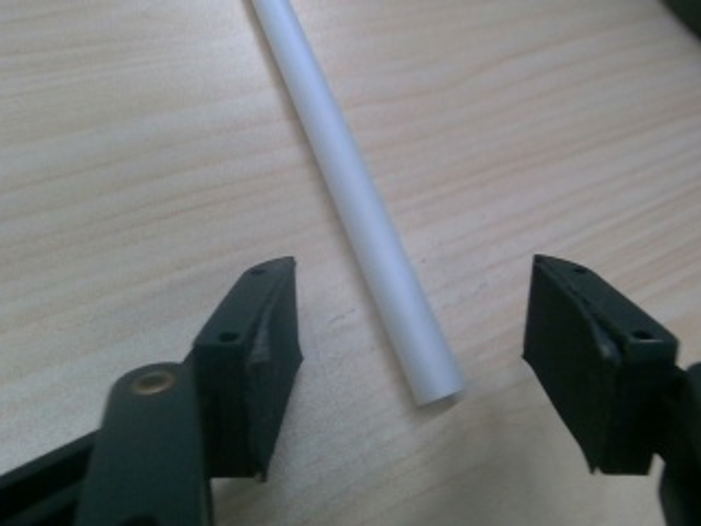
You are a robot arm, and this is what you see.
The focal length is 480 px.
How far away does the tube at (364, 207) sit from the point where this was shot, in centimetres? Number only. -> 13
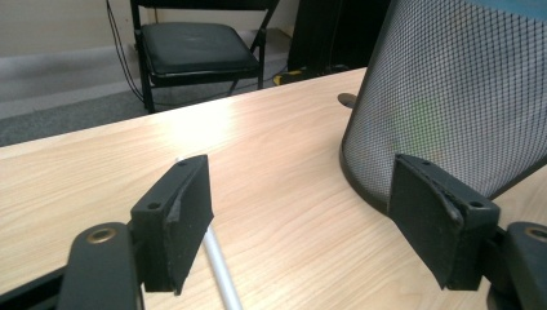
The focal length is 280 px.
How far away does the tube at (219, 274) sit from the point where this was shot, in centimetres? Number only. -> 25
